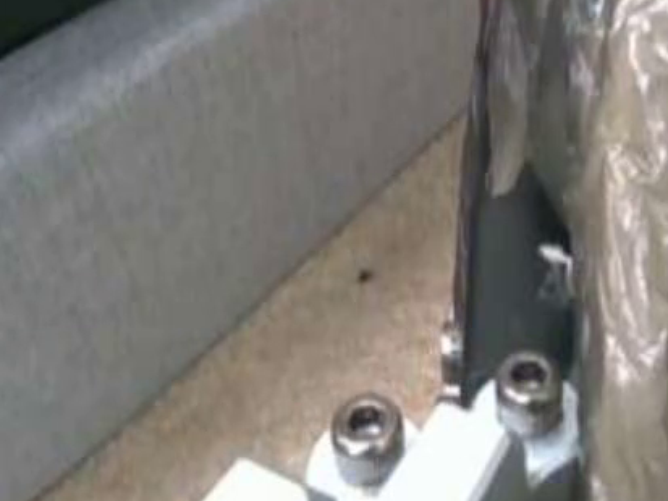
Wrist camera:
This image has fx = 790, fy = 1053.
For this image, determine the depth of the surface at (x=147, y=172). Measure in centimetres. 41
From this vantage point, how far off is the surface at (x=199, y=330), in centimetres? 49
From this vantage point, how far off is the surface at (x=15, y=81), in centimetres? 37
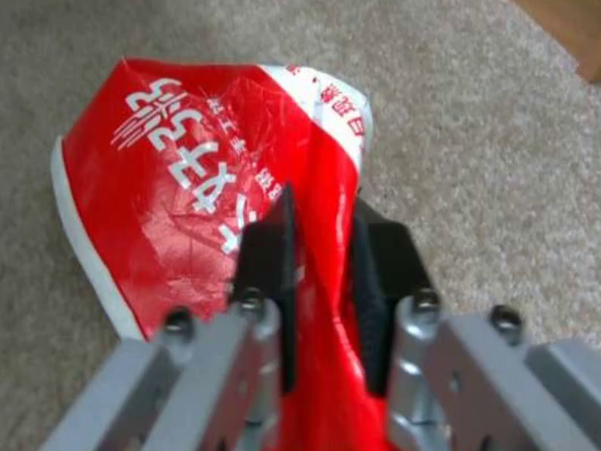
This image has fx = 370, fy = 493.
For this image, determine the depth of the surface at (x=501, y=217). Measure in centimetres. 26
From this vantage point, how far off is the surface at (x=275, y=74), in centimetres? 16
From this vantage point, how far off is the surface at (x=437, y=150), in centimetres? 28
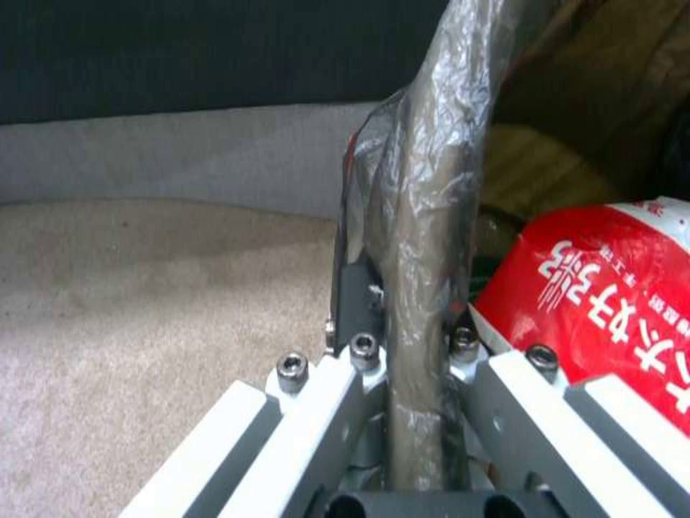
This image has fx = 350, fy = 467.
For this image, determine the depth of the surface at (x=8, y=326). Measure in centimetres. 43
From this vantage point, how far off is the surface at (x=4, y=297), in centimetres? 46
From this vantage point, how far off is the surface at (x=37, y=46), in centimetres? 37
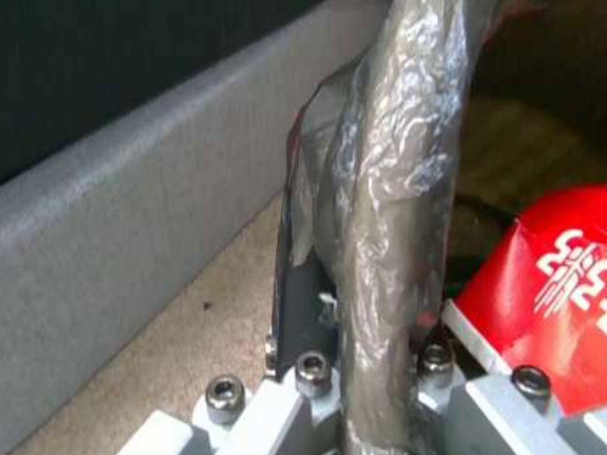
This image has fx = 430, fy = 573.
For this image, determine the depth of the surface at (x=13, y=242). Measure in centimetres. 31
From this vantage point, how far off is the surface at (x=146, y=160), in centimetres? 38
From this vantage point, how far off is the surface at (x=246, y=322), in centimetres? 46
